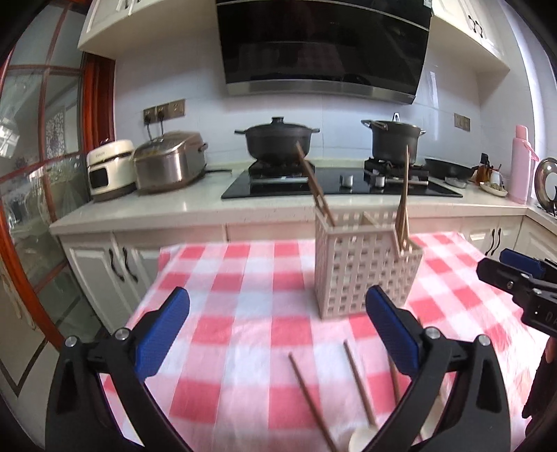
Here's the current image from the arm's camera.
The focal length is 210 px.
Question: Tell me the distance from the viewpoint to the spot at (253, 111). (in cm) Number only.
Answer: 91.4

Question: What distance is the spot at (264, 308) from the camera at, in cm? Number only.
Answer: 32.2

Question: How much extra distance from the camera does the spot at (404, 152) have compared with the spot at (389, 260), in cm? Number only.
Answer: 40.1

